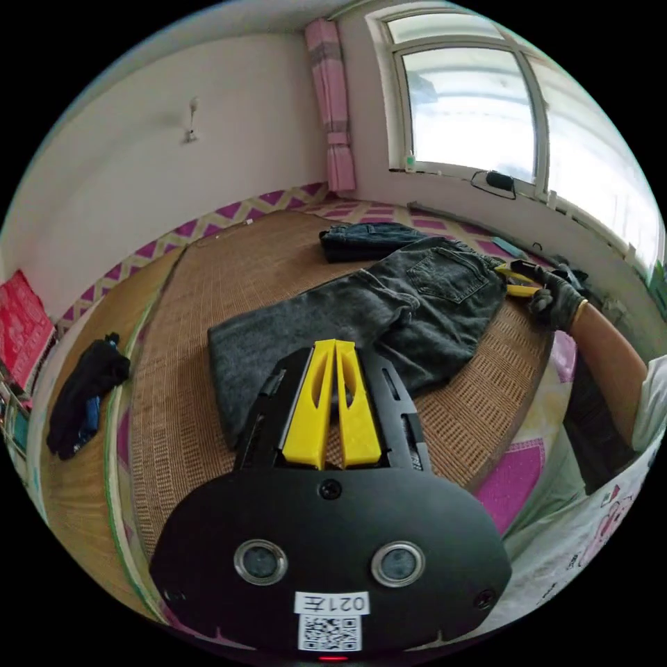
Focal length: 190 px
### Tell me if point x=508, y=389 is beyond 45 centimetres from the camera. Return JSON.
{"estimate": false}

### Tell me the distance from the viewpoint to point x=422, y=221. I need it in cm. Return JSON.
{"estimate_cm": 89.6}

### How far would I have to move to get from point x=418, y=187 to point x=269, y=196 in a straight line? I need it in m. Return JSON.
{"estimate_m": 1.279}

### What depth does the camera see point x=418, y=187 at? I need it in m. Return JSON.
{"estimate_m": 1.071}

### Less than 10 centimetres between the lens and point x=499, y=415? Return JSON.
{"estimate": false}

